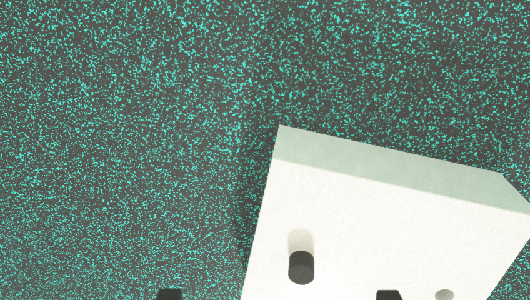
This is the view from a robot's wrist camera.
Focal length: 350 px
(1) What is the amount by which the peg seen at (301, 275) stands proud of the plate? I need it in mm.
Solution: 11
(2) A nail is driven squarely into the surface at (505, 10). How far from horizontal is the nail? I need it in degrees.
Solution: 90
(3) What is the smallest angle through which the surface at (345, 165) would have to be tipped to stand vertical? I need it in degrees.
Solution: 0
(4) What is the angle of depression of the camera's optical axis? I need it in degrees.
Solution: 63
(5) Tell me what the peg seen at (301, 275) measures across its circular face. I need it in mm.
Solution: 14
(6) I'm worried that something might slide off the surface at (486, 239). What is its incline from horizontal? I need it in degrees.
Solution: 0
